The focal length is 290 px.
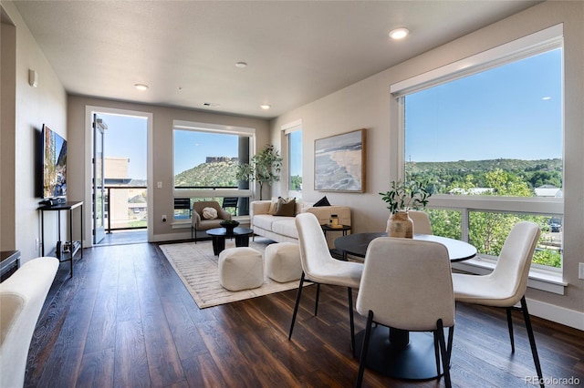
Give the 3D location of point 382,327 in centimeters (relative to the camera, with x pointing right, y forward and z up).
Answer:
(70, 225, -103)

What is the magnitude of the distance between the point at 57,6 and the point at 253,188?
15.2 feet

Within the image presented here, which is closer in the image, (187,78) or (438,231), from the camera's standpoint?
(438,231)

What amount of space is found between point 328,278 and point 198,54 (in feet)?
9.50

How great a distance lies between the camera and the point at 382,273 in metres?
1.33

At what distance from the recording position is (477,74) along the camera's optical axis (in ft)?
9.69

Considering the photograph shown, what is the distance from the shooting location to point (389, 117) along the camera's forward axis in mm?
3748

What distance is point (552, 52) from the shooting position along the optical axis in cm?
246

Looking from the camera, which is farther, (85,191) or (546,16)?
(85,191)

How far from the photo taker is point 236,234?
4.17 m

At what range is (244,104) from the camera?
546 centimetres

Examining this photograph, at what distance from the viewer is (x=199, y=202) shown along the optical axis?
5.63m

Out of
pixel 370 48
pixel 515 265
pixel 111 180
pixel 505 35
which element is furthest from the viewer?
pixel 111 180

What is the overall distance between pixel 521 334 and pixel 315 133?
3893 mm

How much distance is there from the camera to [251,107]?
18.8 feet

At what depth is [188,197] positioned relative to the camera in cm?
603

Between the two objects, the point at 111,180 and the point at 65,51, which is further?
the point at 111,180

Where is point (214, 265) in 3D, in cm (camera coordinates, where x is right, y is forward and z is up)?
(-103, 392, -96)

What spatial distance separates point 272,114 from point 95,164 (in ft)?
11.5

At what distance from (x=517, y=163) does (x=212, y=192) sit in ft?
17.1

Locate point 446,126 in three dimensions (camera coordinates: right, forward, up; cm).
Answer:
(174, 330, 77)

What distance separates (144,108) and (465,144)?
531 cm

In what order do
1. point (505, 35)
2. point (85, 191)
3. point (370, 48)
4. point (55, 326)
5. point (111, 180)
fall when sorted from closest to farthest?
point (55, 326) → point (505, 35) → point (370, 48) → point (85, 191) → point (111, 180)
